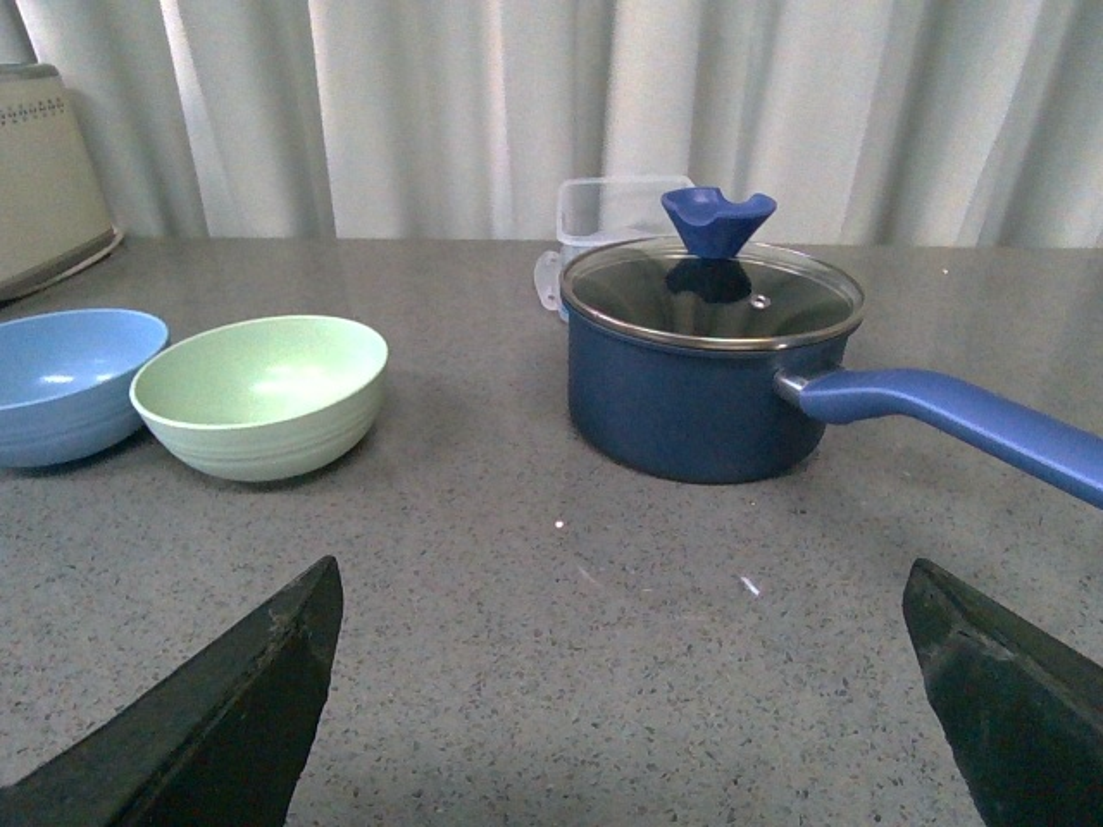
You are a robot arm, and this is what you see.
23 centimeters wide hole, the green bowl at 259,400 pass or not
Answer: yep
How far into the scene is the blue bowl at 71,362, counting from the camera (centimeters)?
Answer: 46.4 centimeters
